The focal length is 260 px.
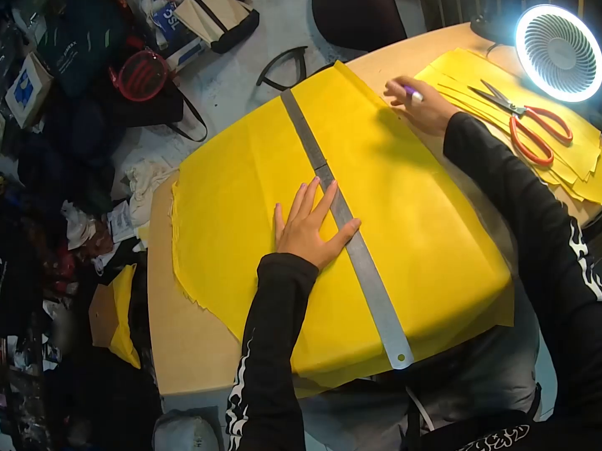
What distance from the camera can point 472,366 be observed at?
0.388 m

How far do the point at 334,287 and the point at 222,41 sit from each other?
3.145ft

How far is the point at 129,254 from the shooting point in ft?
4.585

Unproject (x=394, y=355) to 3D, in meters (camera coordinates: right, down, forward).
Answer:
(0.110, 0.155, 0.262)

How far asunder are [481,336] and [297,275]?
0.480m

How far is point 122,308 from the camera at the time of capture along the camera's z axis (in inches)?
42.24

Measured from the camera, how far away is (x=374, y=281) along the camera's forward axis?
31.3 centimetres

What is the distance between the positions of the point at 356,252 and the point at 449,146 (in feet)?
0.662

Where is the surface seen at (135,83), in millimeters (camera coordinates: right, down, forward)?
(-668, -570, 749)

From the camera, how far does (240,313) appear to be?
15.23 inches

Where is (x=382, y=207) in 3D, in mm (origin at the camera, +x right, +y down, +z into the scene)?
(114, -26, 351)

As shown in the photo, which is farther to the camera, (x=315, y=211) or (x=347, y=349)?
(x=315, y=211)

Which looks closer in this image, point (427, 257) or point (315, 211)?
point (427, 257)

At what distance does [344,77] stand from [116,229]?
1546 millimetres

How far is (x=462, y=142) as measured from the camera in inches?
10.93

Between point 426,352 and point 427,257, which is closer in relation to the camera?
point 427,257

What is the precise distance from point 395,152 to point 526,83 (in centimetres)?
34.1

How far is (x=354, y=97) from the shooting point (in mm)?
463

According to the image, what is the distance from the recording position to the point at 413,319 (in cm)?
26.9

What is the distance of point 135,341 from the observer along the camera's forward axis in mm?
1071

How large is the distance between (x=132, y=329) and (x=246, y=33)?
1.524m
